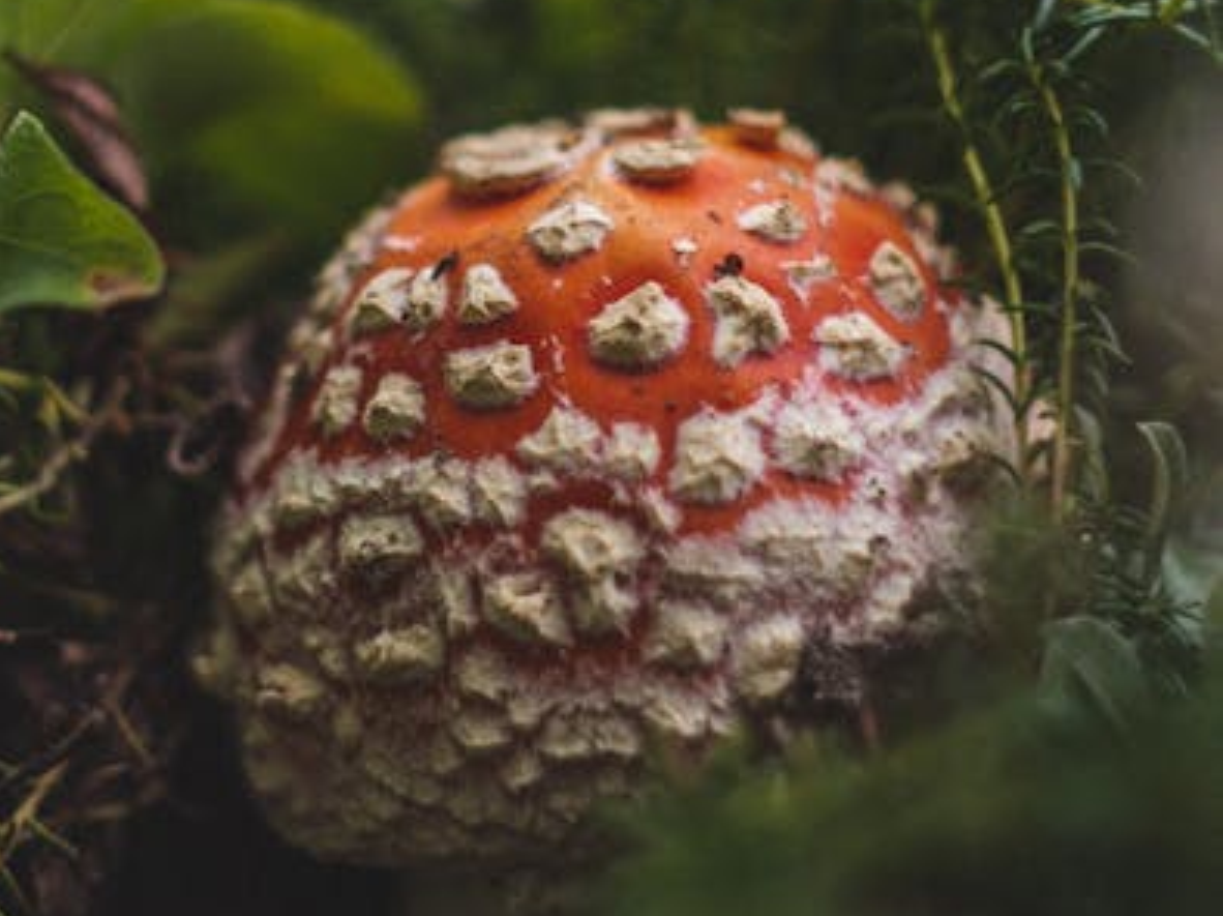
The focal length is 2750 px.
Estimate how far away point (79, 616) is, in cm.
22.1
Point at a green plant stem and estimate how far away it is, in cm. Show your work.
Position in the image: (1066, 284)
Endpoints: (1028, 48), (1060, 520)
Size in pixels = sqrt((1060 - 1028)^2 + (520 - 48)^2) = 473 px
True size: about 3.3 cm
Distance from the camera = focal length * true size / size in pixels = 2750 * 3.3 / 473 = 19.2 cm
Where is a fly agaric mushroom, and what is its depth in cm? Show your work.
Position in the image: (597, 482)
Endpoints: (249, 762), (926, 215)
Size in pixels = sqrt((926 - 249)^2 + (762 - 215)^2) = 870 px
True size: about 6.4 cm
Distance from the camera = focal length * true size / size in pixels = 2750 * 6.4 / 870 = 20.2 cm
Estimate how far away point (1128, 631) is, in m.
0.187
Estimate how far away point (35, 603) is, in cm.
22.1
